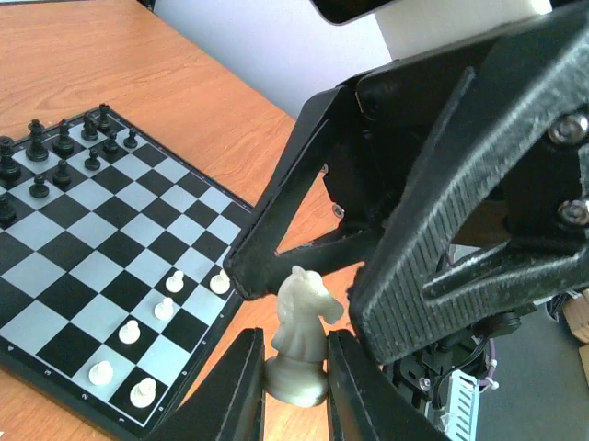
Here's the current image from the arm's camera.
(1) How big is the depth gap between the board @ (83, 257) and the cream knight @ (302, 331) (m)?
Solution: roughly 0.232 metres
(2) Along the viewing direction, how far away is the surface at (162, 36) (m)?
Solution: roughly 0.652 metres
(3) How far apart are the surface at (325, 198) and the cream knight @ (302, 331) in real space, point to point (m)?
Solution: roughly 0.492 metres
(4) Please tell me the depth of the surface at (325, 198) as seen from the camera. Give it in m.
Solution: roughly 0.573 metres
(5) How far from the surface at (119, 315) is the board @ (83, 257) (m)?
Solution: roughly 0.064 metres
